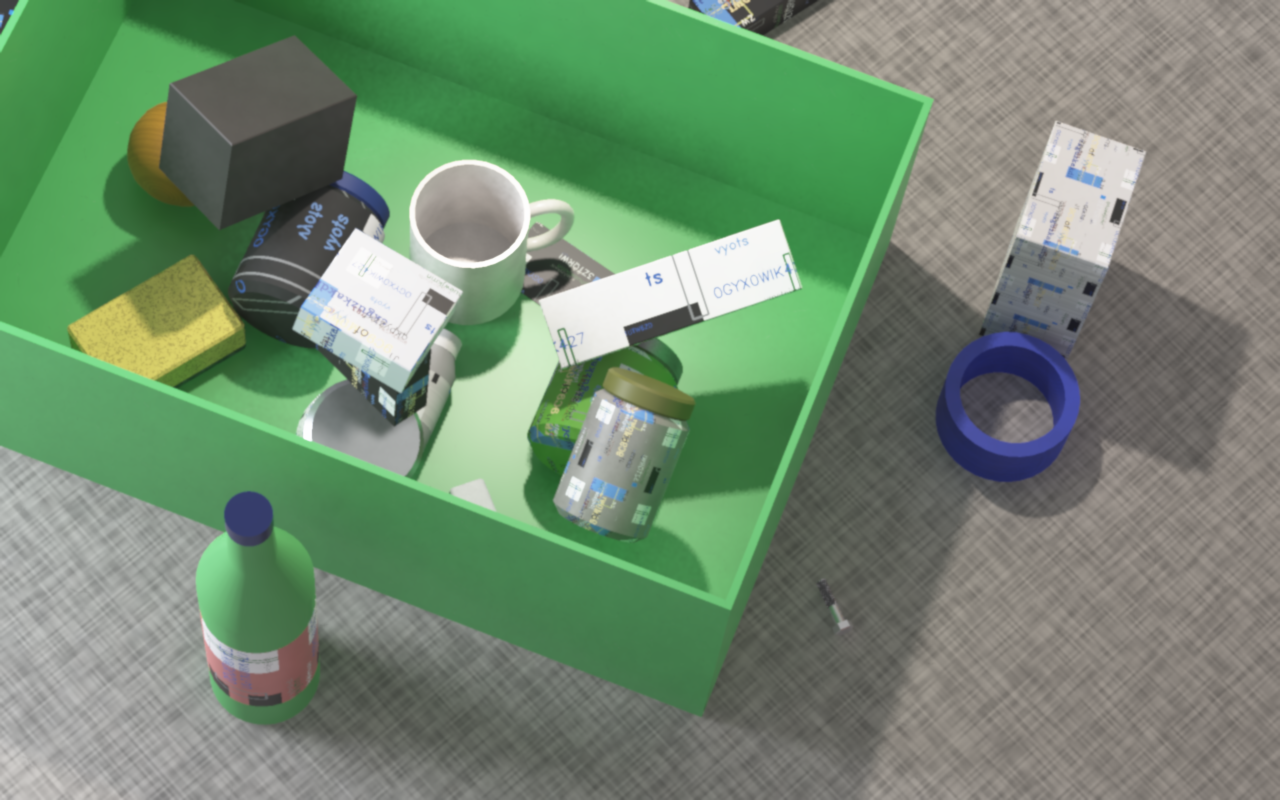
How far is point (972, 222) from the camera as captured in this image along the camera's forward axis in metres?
2.52

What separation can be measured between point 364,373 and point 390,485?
0.15 meters

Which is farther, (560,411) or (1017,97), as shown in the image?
(1017,97)

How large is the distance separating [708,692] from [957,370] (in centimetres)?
30.7

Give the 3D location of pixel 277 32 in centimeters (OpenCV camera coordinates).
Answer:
(-27.2, -27.6, 254.4)

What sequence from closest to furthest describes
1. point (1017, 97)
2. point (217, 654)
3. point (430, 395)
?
1. point (217, 654)
2. point (430, 395)
3. point (1017, 97)

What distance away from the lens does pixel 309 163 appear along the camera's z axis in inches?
92.88

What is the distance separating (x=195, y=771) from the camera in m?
2.32

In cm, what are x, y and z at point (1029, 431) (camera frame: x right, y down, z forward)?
(28.3, 2.3, 245.9)

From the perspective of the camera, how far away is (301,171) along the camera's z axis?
2.36 m

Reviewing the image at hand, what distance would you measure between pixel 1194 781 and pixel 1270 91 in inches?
21.94

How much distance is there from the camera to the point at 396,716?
234.1cm

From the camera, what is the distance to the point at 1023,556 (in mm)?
2420

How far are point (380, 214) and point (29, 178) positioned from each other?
10.21 inches

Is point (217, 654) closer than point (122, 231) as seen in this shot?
Yes

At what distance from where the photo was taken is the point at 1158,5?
2609mm

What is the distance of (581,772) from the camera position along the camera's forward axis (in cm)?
233.4
